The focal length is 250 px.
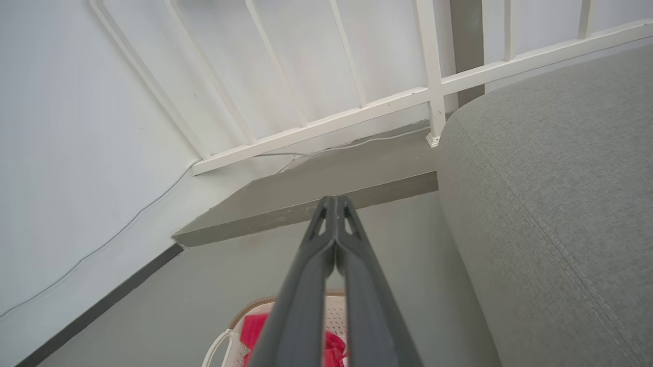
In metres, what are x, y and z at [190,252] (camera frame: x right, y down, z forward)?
(-0.516, 0.264, 0.933)

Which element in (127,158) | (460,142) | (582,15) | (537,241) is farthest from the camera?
(127,158)

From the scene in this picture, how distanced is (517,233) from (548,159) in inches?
3.26

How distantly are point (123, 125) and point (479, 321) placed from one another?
1.046 metres

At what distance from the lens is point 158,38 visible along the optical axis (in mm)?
752

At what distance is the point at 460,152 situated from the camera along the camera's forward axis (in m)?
0.356

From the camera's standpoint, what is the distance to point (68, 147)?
68.2 centimetres

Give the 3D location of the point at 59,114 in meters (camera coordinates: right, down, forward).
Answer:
(-0.743, -0.190, 0.653)

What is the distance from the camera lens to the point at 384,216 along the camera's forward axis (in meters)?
0.720

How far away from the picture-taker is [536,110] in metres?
0.298

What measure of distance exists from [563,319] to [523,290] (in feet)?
0.136

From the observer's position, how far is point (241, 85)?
96.0 centimetres

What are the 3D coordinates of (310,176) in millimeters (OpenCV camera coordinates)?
(-55, -21, 907)

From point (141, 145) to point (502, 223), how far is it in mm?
965

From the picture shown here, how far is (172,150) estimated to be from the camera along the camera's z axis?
85.2 cm

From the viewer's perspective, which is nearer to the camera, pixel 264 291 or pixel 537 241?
pixel 537 241

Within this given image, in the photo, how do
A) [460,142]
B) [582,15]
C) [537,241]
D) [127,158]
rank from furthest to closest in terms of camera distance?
[127,158]
[582,15]
[460,142]
[537,241]

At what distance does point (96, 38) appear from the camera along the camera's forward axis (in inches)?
26.03

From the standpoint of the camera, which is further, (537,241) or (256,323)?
(256,323)

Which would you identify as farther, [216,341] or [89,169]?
[89,169]

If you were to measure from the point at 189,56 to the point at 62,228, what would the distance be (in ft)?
2.184

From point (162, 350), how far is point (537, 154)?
0.881 m

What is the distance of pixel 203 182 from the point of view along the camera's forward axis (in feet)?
3.108
